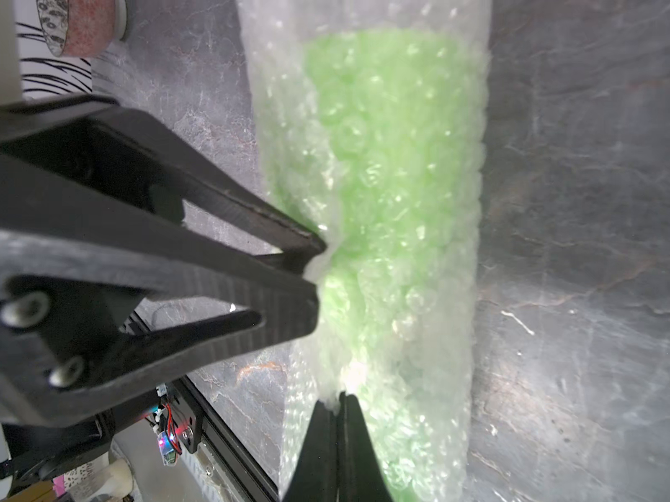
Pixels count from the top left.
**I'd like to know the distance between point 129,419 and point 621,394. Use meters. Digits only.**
0.461

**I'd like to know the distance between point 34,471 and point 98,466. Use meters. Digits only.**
0.394

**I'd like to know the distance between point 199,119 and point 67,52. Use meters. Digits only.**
0.166

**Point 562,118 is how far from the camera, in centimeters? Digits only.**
11.3

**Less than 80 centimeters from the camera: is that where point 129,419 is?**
Yes

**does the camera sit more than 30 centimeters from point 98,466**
Yes

